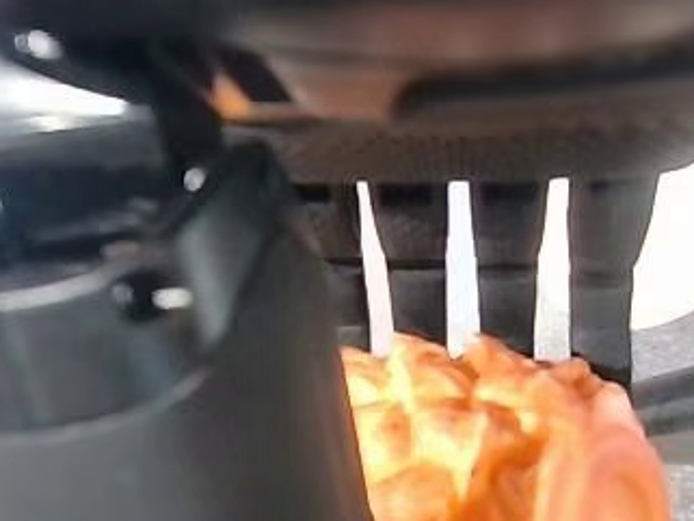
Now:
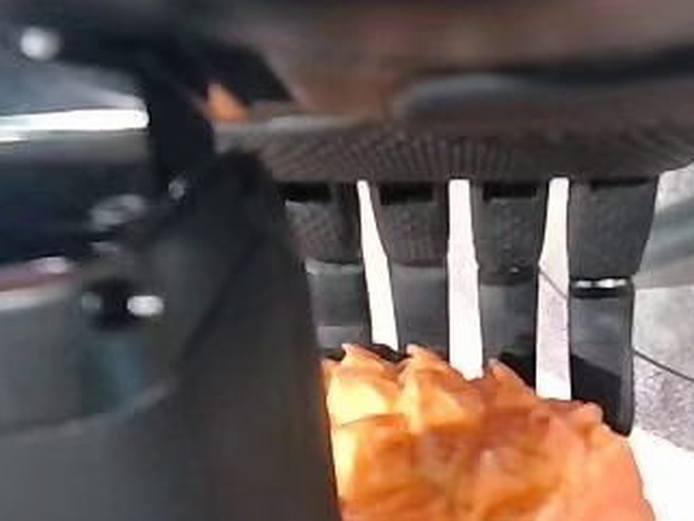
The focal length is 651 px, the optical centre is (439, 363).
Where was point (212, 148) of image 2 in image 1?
on the gripper
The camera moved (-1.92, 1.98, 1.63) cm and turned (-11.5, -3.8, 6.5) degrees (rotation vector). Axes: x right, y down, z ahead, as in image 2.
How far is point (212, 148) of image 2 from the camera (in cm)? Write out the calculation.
Same point in image 1: it moves with the camera, so can't triangulate
Depth: about 5.4 cm
